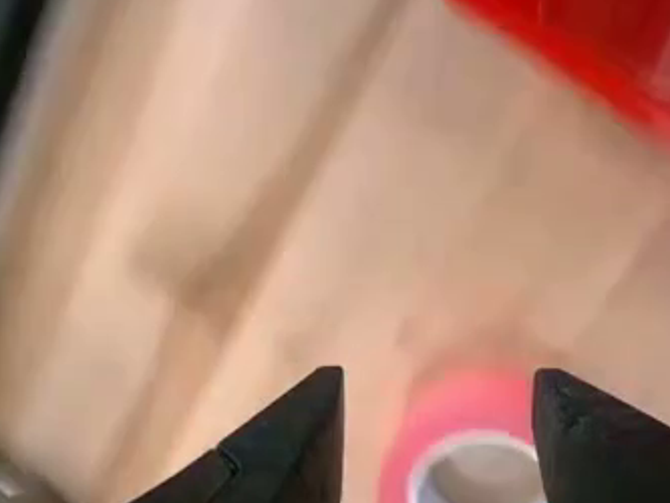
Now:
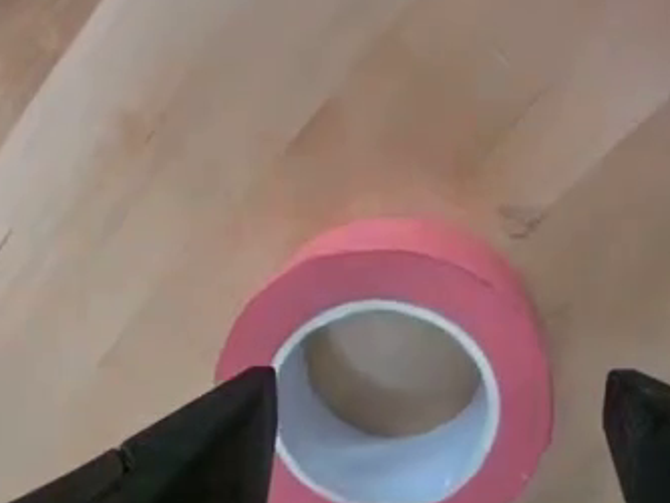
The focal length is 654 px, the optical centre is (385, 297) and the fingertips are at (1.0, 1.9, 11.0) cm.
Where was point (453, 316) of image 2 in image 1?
[518, 433]
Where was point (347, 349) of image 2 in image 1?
[461, 467]
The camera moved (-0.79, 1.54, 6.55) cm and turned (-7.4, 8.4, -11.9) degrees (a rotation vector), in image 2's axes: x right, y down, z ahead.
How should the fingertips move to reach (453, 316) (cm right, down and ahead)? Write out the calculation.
Same point in image 1: (518, 433)
Lens distortion: small
Corrected for the turn = (518, 433) rotated by (7.4, -8.4, 11.9) degrees = (398, 359)
Parallax in x = 398 - 453 = -55 px
Pixels from centre = 398 - 385 = 13 px
Depth = (focal length * move right - pixels from centre * move ahead) / parallax = (654 * (-0.79) - 13 * 6.55) / (-55) = (-516.66 - 85.15) / (-55) = -601.81 / (-55) = 10.9 cm
Right of the camera = (x - centre x) * depth / focal length = (453 - 385) * 10.9 / 654 = 1.1 cm
Down from the camera = (y - centre y) * depth / focal length = (316 - 297) * 10.9 / 654 = 0.3 cm
Offset = (right, down, depth) - fingertips = (1.1, 0.3, 10.9) - (1.0, 1.9, 11.0) = (0.1, -1.6, -0.1) cm
Between the fingers? maybe
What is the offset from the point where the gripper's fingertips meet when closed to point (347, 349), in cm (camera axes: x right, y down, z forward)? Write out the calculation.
Same point in image 1: (461, 467)
Lens distortion: small
Corrected for the turn = (461, 467) rotated by (7.4, -8.4, 11.9) degrees = (338, 381)
Parallax in y = 381 - 349 = 32 px
Pixels from centre = 381 - 297 = 84 px
Depth = (focal length * move down - pixels from centre * move ahead) / parallax = (654 * 1.54 - 84 * 6.55) / 32 = (1007.16 - 550.2) / 32 = 456.96 / 32 = 14.3 cm
Right of the camera = (x - centre x) * depth / focal length = (347 - 385) * 14.3 / 654 = -0.8 cm
Down from the camera = (y - centre y) * depth / focal length = (349 - 297) * 14.3 / 654 = 1.1 cm
Offset = (right, down, depth) - fingertips = (-0.8, 1.1, 14.3) - (1.0, 1.9, 11.0) = (-1.8, -0.8, 3.3) cm
Between the fingers? no
